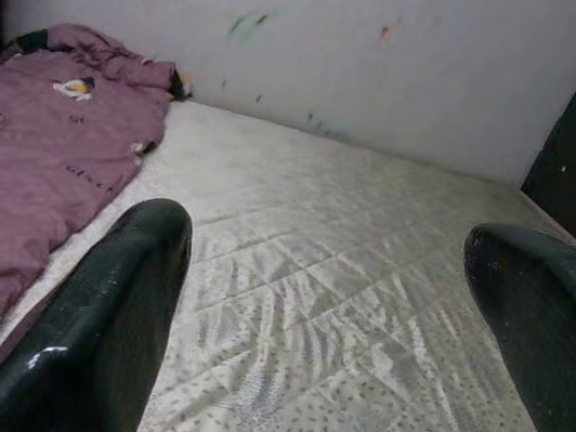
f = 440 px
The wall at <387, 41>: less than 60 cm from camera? No.
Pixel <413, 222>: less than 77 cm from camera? No.
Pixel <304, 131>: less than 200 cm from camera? Yes.
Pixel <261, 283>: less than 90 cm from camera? Yes.
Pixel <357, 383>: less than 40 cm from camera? No.
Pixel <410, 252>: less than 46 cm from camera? No.
